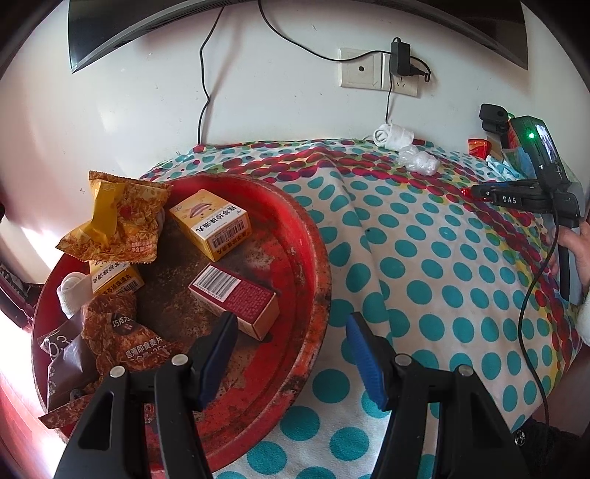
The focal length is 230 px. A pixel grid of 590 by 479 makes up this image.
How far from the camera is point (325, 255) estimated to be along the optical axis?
6.13 inches

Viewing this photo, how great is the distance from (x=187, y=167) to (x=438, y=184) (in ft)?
1.440

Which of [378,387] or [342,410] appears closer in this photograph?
[378,387]

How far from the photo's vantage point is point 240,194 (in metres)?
0.252

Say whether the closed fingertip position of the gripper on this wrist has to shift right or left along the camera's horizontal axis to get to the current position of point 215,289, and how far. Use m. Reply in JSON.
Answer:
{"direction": "left", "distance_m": 0.053}

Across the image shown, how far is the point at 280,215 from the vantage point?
0.220 meters

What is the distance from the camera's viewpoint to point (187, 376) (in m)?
0.066

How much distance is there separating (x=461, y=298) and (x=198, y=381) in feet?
0.697

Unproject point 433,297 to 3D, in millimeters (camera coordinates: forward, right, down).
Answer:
(167, 124, 38)

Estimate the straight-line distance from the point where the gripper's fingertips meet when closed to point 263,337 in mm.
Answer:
39

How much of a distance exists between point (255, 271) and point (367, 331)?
0.414 ft

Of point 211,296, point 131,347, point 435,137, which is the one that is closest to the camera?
point 131,347

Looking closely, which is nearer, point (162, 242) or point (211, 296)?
point (211, 296)

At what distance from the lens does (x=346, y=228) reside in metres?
0.212

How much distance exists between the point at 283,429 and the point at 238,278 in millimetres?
108

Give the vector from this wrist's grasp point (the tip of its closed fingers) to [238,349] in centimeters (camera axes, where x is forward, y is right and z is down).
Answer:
(1.9, -3.7, 3.4)

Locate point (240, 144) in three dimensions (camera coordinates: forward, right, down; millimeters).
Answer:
(420, -103, -226)

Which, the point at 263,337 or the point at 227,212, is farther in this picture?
the point at 227,212

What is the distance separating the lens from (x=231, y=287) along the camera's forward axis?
151 mm

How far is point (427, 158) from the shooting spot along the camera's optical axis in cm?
28.8

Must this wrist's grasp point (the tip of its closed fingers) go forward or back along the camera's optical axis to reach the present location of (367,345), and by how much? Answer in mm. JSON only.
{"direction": "back", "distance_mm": 47}

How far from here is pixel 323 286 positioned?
5.41 inches

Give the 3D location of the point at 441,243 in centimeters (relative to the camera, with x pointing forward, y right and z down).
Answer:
(20.9, 16.5, -1.1)

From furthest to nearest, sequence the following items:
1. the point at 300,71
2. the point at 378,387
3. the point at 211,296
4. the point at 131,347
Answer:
the point at 300,71
the point at 211,296
the point at 131,347
the point at 378,387

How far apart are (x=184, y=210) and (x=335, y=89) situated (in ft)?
1.181

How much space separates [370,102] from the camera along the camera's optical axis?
363mm

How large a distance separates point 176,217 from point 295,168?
197 mm
